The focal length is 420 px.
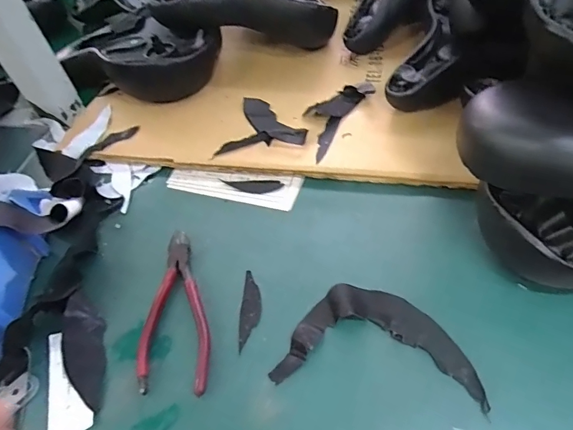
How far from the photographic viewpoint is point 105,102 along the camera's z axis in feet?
1.898

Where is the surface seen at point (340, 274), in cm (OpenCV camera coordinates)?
(5.0, 5.4, 38.6)

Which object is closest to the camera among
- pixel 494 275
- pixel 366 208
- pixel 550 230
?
pixel 550 230

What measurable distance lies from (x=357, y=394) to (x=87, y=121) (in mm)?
462

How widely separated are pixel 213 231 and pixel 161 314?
95 millimetres

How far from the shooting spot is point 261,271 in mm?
404

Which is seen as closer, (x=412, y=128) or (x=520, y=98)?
(x=520, y=98)

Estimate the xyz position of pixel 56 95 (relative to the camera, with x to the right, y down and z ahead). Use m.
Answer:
(-0.287, -0.149, 0.549)

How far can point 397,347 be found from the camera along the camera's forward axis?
34.2 centimetres

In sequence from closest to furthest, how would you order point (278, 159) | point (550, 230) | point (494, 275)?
point (550, 230) < point (494, 275) < point (278, 159)

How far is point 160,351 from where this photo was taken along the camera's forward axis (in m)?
0.364

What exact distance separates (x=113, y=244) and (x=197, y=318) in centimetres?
13.5

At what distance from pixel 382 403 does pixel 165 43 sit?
18.99 inches

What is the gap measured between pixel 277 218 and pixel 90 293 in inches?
7.41

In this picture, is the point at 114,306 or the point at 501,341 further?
the point at 114,306

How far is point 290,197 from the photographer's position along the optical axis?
0.454 meters

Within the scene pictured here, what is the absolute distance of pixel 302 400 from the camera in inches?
12.95

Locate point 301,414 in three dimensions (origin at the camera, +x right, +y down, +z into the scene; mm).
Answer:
(12, 152, 323)

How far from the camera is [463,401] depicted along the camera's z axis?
310 mm

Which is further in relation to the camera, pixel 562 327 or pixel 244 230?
pixel 244 230

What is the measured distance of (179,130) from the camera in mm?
530

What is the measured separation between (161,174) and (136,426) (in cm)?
27.2

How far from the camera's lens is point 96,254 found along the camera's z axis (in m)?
0.432
